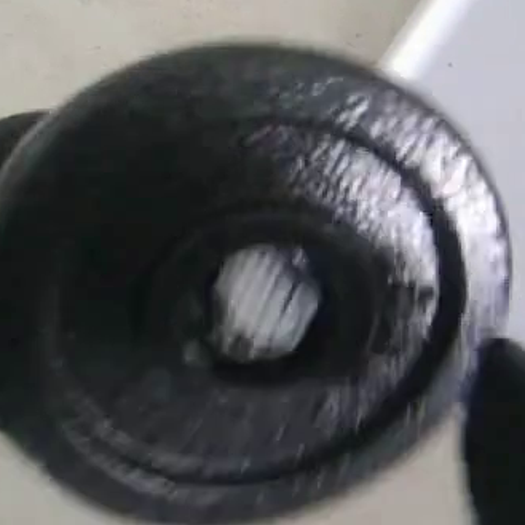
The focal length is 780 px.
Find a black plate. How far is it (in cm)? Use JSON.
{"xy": [244, 288], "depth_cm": 9.9}
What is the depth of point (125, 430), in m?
0.10
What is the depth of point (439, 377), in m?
0.10
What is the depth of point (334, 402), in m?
0.10
